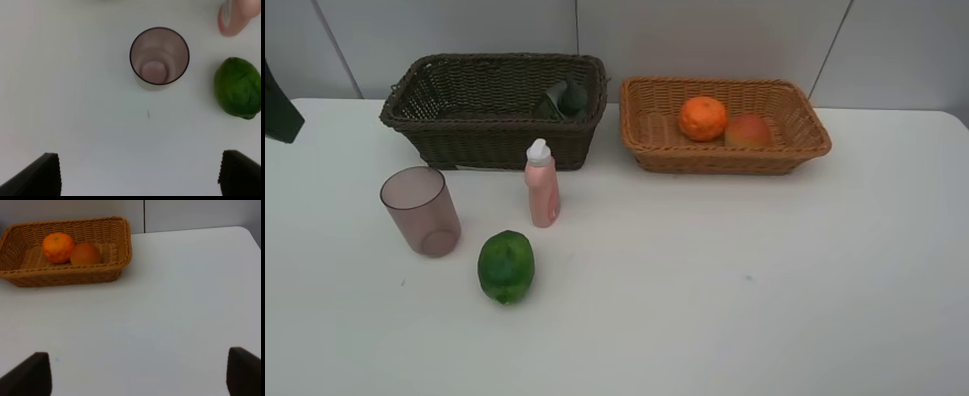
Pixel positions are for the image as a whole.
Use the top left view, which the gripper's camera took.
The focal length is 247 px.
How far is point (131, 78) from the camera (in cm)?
38.2
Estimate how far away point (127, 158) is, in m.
0.367
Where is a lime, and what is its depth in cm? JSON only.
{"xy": [237, 87], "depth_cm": 31.5}
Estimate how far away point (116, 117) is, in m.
0.376
